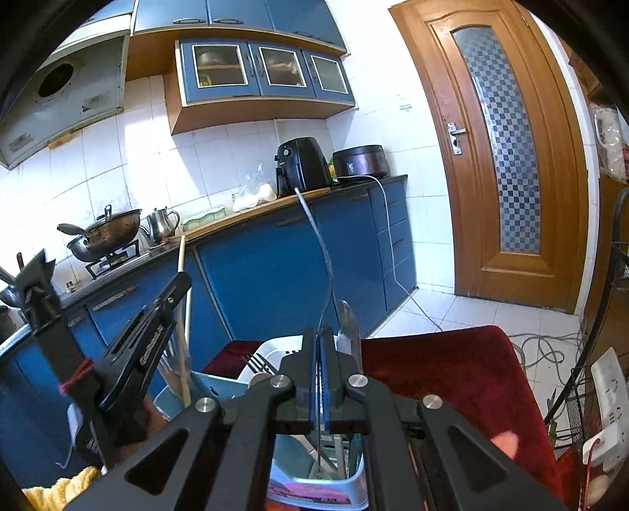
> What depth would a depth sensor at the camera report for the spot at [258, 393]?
7.2 cm
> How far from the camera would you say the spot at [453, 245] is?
125.9 cm
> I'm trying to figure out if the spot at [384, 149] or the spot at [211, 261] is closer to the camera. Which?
the spot at [211, 261]
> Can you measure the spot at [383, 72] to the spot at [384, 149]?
53.1 cm
